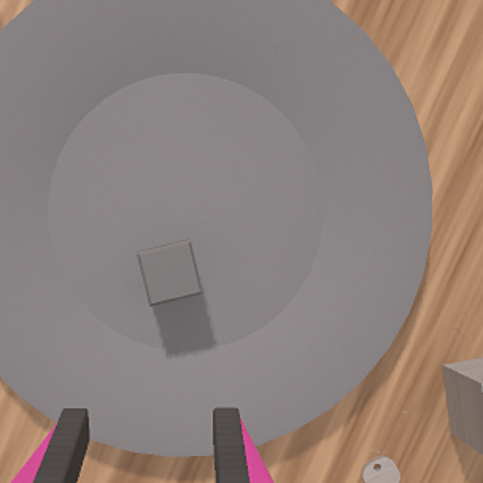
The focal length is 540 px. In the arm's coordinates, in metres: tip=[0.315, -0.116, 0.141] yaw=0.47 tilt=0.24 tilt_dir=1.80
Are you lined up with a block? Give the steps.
Block: at (169, 272)
Spot straight below the gripper: (155, 328)
Error right in the image ~ 0.007 m
Error up in the image ~ 0.030 m
Image right, in the arm's axes = (cos(yaw), sin(yaw)) = (cos(0.47), sin(0.47)) = (0.892, 0.453)
Image up, in the arm's axes = (-sin(yaw), cos(yaw)) = (-0.453, 0.892)
Move = error right * image right + error up * image up = 0.007 * (0.892, 0.453) + 0.030 * (-0.453, 0.892) = (-0.007, 0.030) m
Target = tip + move = (0.315, -0.116) + (-0.007, 0.030) = (0.308, -0.086) m
Distance to move = sqrt((-0.007)**2 + 0.030**2) = 0.031 m
Lined up (within 0.02 m)? 0.031 >= 0.02, so no
